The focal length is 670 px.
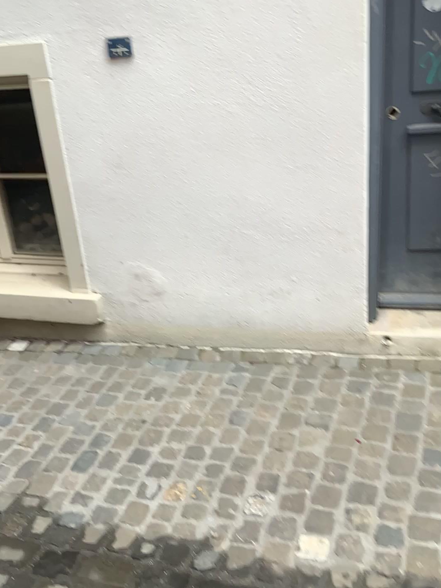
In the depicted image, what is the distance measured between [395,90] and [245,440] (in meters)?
1.48

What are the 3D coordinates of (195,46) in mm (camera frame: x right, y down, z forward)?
(-97, -963, 2570)

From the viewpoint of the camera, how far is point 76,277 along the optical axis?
3262 mm

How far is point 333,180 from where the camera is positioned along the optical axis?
2.64 m

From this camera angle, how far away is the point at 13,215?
3.82 metres

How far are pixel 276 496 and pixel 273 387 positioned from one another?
0.64 meters

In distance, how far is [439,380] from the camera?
9.05ft

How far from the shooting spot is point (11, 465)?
103 inches

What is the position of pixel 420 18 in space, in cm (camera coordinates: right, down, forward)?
(75, -103, 250)

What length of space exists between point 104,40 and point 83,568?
1977 millimetres

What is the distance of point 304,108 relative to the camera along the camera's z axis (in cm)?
255

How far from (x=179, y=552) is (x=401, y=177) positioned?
1698 millimetres

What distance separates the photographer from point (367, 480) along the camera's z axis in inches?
91.2

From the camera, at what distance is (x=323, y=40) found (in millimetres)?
2420

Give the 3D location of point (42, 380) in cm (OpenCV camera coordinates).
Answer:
(-85, 41, 316)

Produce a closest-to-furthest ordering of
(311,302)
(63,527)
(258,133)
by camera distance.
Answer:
(63,527) < (258,133) < (311,302)

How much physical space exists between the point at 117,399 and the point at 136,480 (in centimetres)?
55

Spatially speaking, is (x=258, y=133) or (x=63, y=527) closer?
(x=63, y=527)

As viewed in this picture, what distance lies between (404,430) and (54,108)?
1.95m

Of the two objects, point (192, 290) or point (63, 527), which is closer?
point (63, 527)

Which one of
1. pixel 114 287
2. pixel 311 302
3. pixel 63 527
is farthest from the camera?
pixel 114 287

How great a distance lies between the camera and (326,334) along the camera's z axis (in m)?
2.95

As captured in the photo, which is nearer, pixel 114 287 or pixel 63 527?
pixel 63 527
